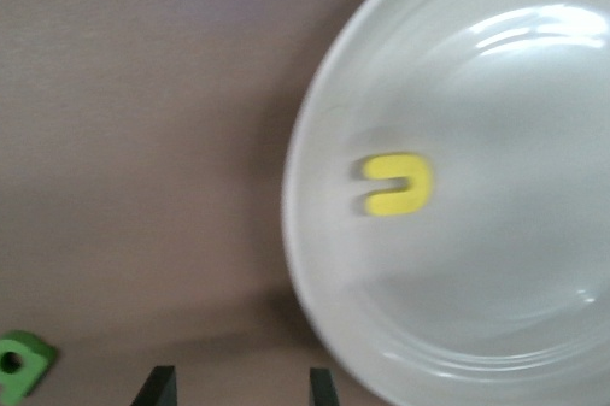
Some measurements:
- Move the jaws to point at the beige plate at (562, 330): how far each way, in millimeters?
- Move the gripper 137 mm right and 9 mm up.
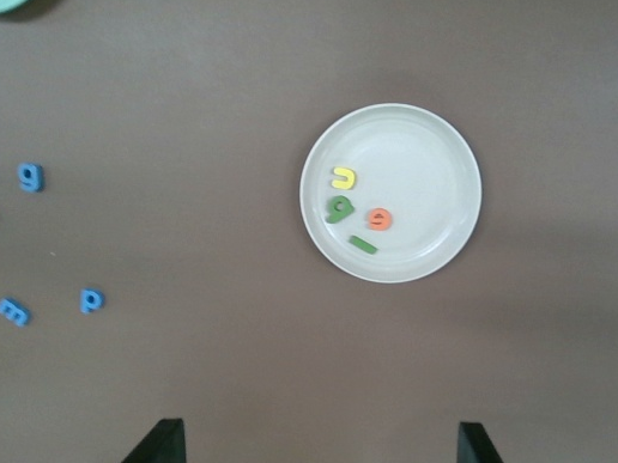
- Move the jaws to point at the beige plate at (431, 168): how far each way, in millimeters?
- Move the gripper 98 mm right and 125 mm up.
